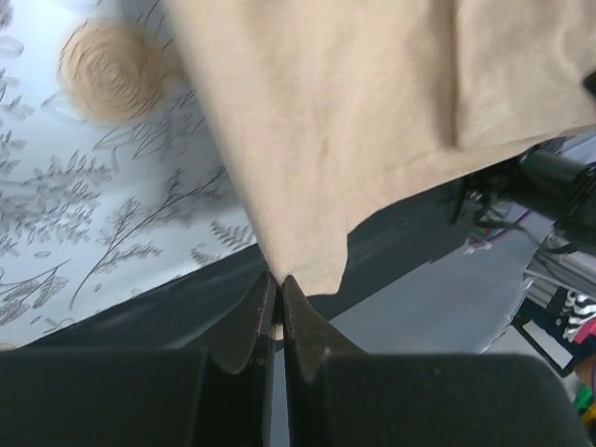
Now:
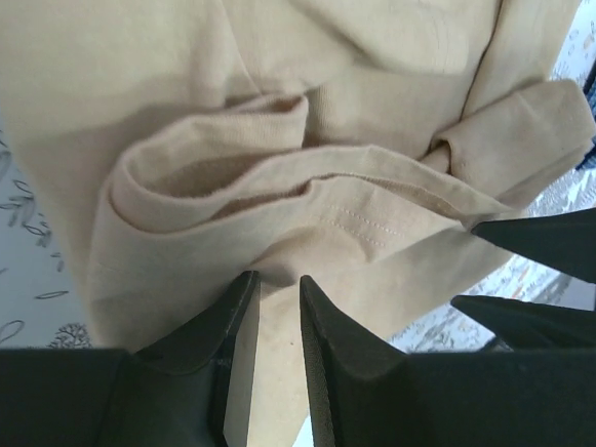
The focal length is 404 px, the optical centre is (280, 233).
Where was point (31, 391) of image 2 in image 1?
on the gripper
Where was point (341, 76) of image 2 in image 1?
out of view
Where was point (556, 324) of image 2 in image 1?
moved
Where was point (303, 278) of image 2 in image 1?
moved
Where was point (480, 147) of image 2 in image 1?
out of view
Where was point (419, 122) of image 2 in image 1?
out of view
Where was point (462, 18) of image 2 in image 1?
out of view
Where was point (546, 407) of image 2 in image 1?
on the gripper
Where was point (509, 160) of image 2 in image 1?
out of view
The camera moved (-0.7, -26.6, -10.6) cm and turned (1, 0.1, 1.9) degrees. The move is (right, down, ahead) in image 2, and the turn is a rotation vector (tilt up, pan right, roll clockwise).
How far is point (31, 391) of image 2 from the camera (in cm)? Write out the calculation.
Match in image 1: it moves with the camera, so can't triangulate
Depth ≈ 3.1 cm
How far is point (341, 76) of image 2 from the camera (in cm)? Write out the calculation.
Match in image 1: out of view, so can't triangulate
Depth ≈ 13.9 cm
